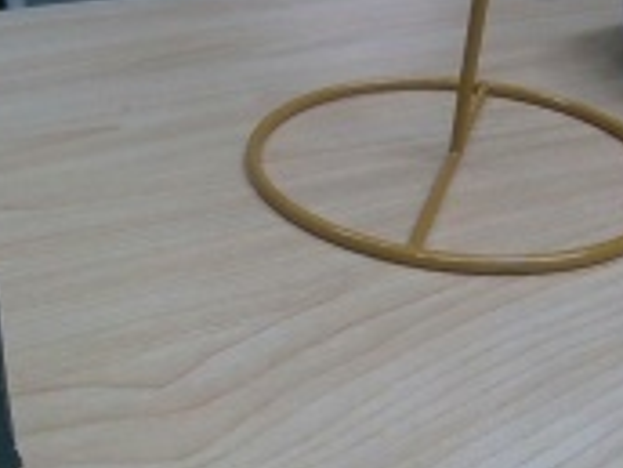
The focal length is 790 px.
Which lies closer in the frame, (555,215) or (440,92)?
(555,215)

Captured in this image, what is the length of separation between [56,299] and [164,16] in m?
0.29

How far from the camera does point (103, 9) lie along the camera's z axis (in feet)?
1.58

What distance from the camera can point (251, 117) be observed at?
1.129 ft

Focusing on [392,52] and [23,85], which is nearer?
[23,85]

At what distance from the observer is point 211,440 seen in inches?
7.03

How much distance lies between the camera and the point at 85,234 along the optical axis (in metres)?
0.26

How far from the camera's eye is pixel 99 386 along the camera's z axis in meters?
0.19

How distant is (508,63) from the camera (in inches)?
16.26

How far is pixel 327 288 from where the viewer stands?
0.764 feet

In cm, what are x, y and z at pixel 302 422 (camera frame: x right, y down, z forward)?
(-0.2, 4.5, 18.5)

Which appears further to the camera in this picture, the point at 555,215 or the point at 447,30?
the point at 447,30

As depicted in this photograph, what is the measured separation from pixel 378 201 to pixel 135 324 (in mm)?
103

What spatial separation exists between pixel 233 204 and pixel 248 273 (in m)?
0.04

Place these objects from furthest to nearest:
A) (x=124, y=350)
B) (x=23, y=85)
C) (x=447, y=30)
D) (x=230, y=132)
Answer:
1. (x=447, y=30)
2. (x=23, y=85)
3. (x=230, y=132)
4. (x=124, y=350)

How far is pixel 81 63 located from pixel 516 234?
9.61 inches

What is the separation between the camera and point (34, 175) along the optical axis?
0.29 meters

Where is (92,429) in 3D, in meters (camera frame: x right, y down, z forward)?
(-0.051, 0.046, 0.181)

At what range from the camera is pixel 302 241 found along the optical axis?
0.26 metres

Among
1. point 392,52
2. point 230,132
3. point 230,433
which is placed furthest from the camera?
point 392,52

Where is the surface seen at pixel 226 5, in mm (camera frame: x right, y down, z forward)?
(-52, -140, 494)

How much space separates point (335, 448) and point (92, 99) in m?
0.24

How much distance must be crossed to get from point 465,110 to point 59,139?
0.528 ft
